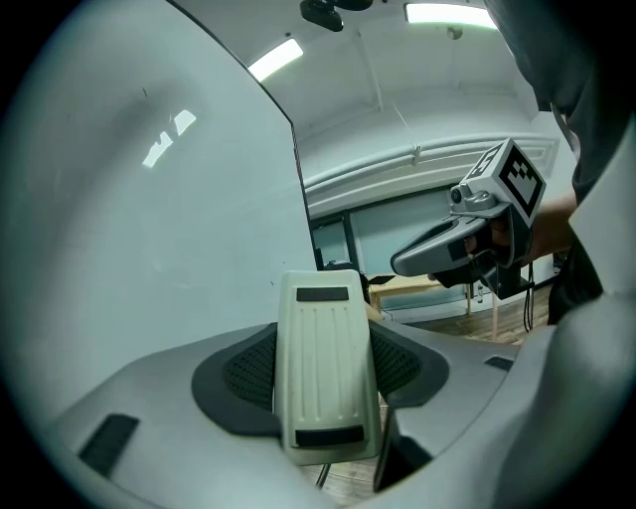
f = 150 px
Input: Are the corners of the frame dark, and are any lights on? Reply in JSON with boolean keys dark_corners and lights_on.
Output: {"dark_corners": true, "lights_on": true}
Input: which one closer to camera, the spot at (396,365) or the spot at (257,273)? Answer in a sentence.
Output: In the comparison between the spot at (396,365) and the spot at (257,273), the closer to the camera is the spot at (396,365).
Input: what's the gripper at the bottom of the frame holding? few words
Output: a pale cream ribbed block
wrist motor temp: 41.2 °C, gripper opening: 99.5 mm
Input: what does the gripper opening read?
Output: The gripper opening reads 99.5 mm.
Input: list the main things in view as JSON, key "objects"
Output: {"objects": ["whiteboard", "pale ribbed block", "gripper jaws", "handheld device with black and white marker", "person's arm", "ceiling lights", "wooden table"]}
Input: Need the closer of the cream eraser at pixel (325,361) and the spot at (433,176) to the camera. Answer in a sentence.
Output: Comparing the cream eraser at pixel (325,361) and the spot at (433,176), the smaller distance from the camera belongs to the cream eraser at pixel (325,361).
